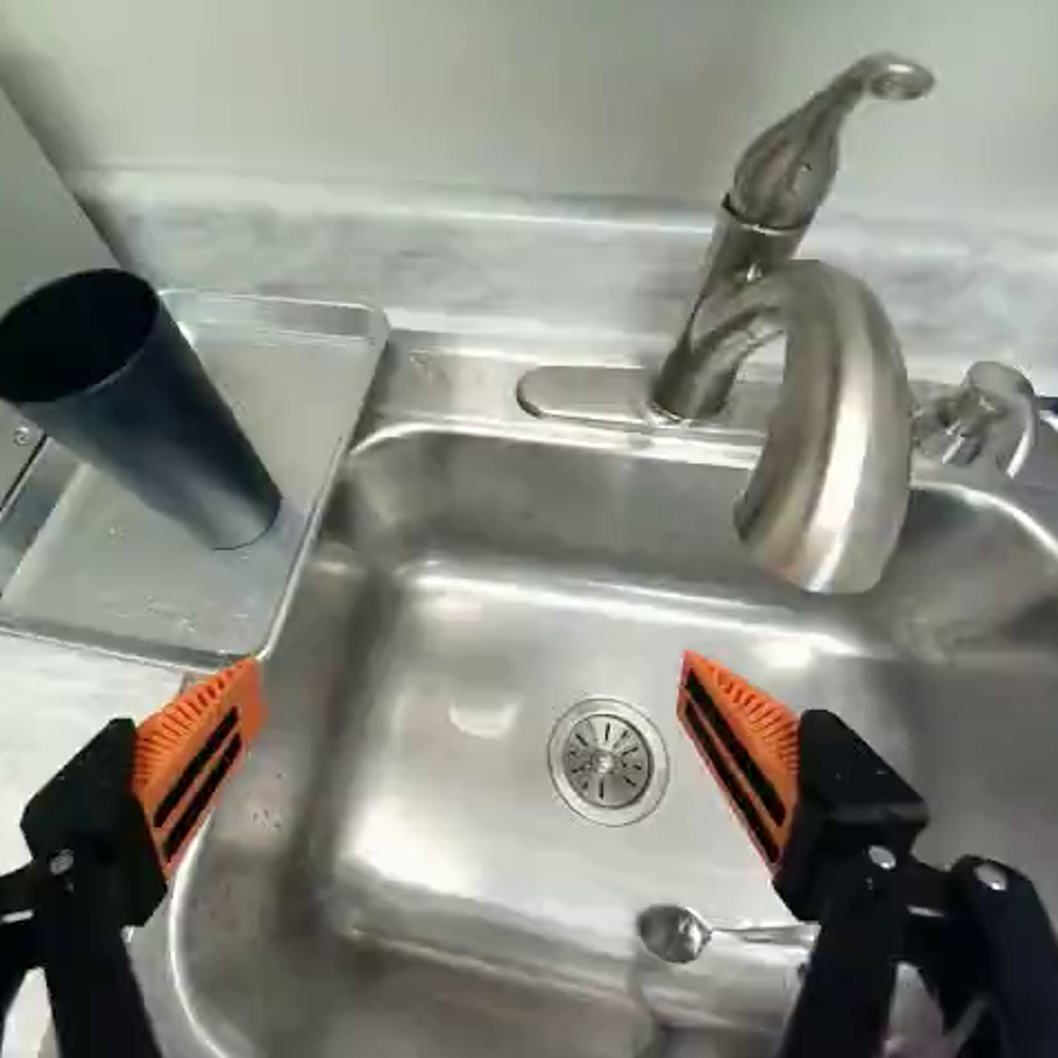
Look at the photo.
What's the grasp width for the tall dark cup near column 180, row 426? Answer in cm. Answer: 7.9 cm
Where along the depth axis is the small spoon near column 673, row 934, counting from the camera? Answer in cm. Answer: 44.7 cm
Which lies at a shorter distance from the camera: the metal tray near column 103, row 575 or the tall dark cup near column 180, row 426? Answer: the tall dark cup
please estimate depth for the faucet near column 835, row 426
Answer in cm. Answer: 17.0 cm
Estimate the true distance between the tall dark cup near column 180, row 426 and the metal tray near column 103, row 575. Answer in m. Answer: 0.172 m
